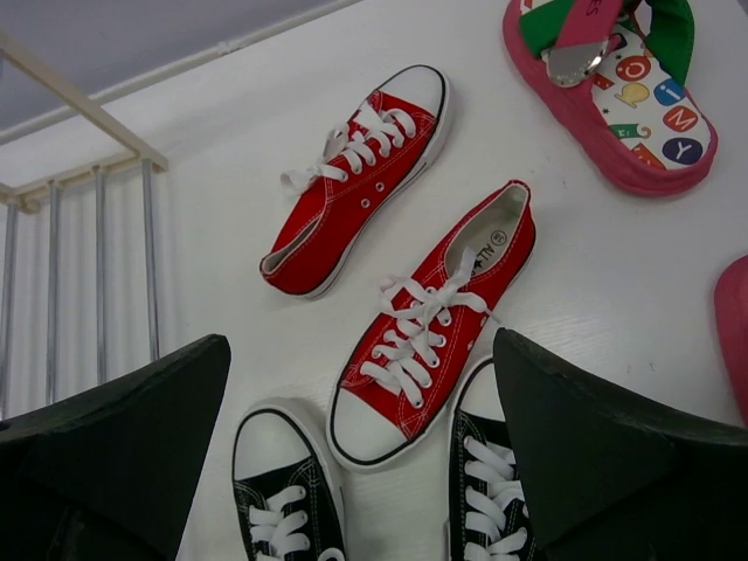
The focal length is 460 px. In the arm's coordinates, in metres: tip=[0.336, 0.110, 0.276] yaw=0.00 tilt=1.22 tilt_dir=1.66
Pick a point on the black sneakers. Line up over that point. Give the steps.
Black sneakers: at (286, 492)
Spot straight below the gripper: (439, 400)
Error right in the picture ≈ -0.112 m
Error up in the picture ≈ -0.062 m
Picture right, in the arm's axes = (cos(yaw), sin(yaw)) = (cos(0.00), sin(0.00)) = (1.000, 0.000)
Picture up, in the arm's axes = (-sin(yaw), cos(yaw)) = (0.000, 1.000)
Move = error right × picture right + error up × picture up = -0.112 × (1.000, 0.000) + (-0.062) × (0.000, 1.000) = (-0.112, -0.062) m
Goal = tip + move = (0.336, 0.110) + (-0.112, -0.062) = (0.224, 0.048) m
Length of the move = √((-0.112)² + (-0.062)²) = 0.128 m
Lined up before moving (within 0.02 m)? 0.128 ≥ 0.02, so no
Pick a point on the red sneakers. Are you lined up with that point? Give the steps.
Red sneakers: at (433, 329)
Spot straight below the gripper: (439, 400)
Error right in the picture ≈ 0.001 m
Error up in the picture ≈ 0.050 m
Picture right, in the arm's axes = (cos(yaw), sin(yaw)) = (cos(0.00), sin(0.00)) = (1.000, 0.000)
Picture up, in the arm's axes = (-sin(yaw), cos(yaw)) = (0.000, 1.000)
Move = error right × picture right + error up × picture up = 0.001 × (1.000, 0.000) + 0.050 × (0.000, 1.000) = (0.001, 0.050) m
Goal = tip + move = (0.336, 0.110) + (0.001, 0.050) = (0.337, 0.160) m
Length of the move = √(0.001² + 0.050²) = 0.050 m
Lined up (within 0.02 m)? 0.050 ≥ 0.02, so no
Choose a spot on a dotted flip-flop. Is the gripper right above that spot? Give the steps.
Dotted flip-flop: at (620, 105)
Spot straight below the gripper: (439, 400)
Error right in the picture ≈ 0.159 m
Error up in the picture ≈ 0.223 m
Picture right, in the arm's axes = (cos(yaw), sin(yaw)) = (cos(0.00), sin(0.00)) = (1.000, 0.000)
Picture up, in the arm's axes = (-sin(yaw), cos(yaw)) = (0.000, 1.000)
Move = error right × picture right + error up × picture up = 0.159 × (1.000, 0.000) + 0.223 × (0.000, 1.000) = (0.159, 0.223) m
Goal = tip + move = (0.336, 0.110) + (0.159, 0.223) = (0.495, 0.333) m
Length of the move = √(0.159² + 0.223²) = 0.274 m
Lined up (within 0.02 m)? 0.274 ≥ 0.02, so no
